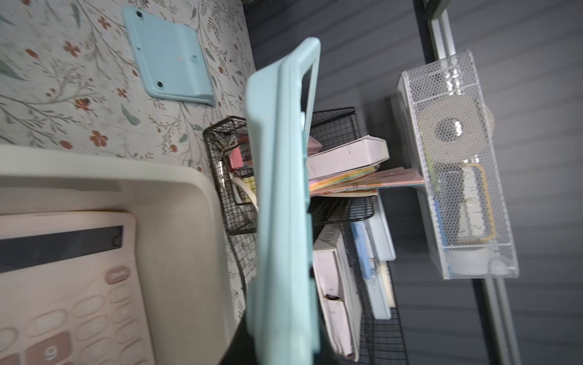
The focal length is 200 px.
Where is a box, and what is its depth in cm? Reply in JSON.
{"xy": [363, 152], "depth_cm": 32.0}
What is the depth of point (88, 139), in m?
0.216
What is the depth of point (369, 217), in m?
0.341
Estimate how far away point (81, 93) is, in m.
0.218
